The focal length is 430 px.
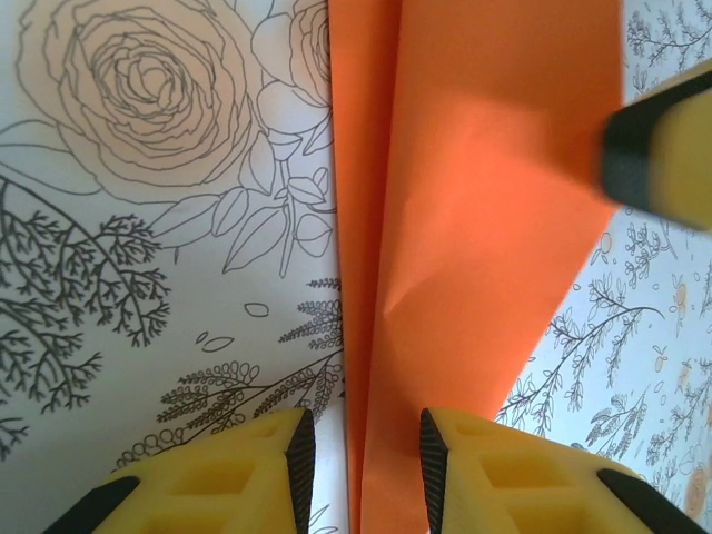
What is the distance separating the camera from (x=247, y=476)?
0.231 ft

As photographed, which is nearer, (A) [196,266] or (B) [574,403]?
(A) [196,266]

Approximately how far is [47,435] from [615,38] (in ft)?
0.423

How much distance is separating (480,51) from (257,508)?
0.090 m

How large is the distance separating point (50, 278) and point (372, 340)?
0.066 meters

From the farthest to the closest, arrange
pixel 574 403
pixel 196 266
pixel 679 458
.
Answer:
pixel 679 458
pixel 574 403
pixel 196 266

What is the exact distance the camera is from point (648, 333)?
0.210 meters

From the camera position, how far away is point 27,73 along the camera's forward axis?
0.216 ft

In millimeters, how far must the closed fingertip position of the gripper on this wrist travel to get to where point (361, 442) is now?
17

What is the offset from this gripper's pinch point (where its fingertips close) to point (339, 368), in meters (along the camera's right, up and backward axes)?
(-0.007, 0.010, -0.010)

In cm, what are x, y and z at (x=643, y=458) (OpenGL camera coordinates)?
(14.4, -9.7, -21.8)

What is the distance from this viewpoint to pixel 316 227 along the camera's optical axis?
97mm

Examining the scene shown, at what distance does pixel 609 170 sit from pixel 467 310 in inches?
1.58

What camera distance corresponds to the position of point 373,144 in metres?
0.100

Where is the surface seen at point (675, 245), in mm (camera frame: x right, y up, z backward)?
(166, 12, -225)

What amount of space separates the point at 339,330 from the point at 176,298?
38 millimetres

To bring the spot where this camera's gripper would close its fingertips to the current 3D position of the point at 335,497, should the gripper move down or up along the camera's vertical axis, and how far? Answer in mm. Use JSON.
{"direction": "down", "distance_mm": 22}

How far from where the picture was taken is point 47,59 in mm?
67

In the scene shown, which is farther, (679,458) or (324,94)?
(679,458)

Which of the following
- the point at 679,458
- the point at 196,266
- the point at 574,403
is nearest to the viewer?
the point at 196,266

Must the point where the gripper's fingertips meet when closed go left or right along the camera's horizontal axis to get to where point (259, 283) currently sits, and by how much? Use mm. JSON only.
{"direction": "left", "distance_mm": 23}

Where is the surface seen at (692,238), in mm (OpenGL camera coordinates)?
(185, 16, -238)

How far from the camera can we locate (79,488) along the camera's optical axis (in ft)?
0.241

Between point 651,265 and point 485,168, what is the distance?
0.163 m

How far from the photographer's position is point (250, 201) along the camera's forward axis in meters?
0.088

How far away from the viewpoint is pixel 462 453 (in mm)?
69

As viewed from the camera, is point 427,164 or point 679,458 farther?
point 679,458
